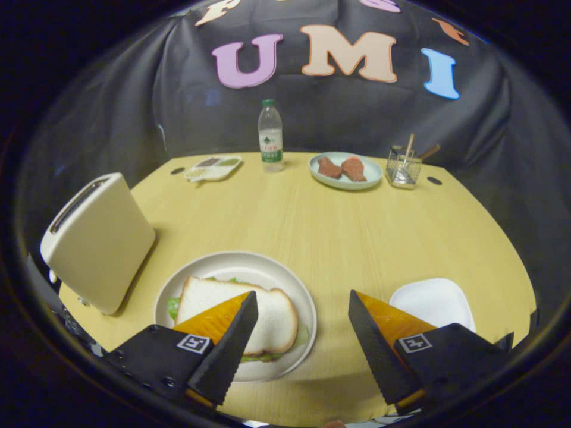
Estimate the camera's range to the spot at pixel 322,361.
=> 16 cm
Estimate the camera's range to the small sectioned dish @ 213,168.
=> 56 cm
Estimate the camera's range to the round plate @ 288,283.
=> 24 cm
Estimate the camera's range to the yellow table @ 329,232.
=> 34 cm
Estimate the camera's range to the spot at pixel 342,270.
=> 27 cm
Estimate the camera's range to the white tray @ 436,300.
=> 19 cm
